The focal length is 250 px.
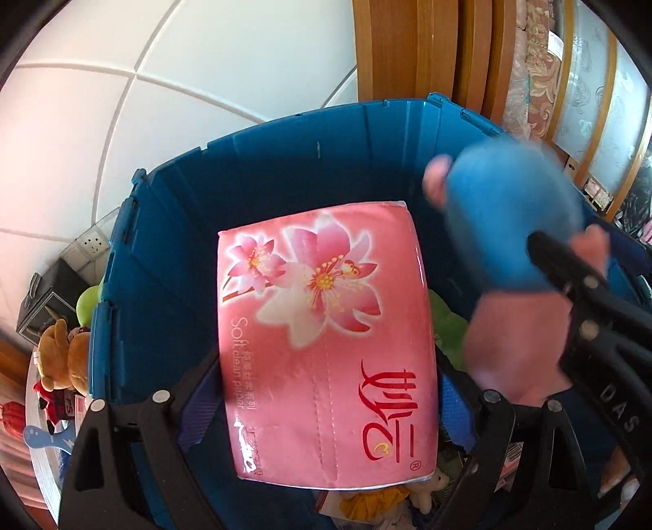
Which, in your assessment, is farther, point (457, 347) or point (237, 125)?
point (237, 125)

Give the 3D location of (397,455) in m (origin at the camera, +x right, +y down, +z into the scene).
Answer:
(0.026, 0.063, 0.069)

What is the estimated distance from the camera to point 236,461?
76 millimetres

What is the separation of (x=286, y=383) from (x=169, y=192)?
267 mm

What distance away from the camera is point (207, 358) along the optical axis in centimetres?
8.9

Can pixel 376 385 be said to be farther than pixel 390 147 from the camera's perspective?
No

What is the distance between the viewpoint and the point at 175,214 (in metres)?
0.246

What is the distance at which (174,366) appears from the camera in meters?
0.150

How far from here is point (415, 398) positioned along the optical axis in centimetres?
7.5

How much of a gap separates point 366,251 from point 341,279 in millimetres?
14

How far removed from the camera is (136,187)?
0.183 metres

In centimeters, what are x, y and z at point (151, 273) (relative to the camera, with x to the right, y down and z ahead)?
(-14.0, -0.2, 16.9)

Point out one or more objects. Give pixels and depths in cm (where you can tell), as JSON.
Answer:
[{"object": "open blue bin", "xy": [286, 163], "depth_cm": 28.1}, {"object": "pink tissue pack", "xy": [326, 326], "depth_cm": 8.4}, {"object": "brown plush bear", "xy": [57, 354]}, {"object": "black box", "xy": [45, 293]}, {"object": "green toy", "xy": [87, 301]}, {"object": "pig", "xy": [509, 229]}]

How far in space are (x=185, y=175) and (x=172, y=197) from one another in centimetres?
3.0

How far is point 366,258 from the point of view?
89 mm

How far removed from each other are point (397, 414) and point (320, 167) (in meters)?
0.295

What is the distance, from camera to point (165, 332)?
159mm

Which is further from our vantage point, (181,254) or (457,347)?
(457,347)
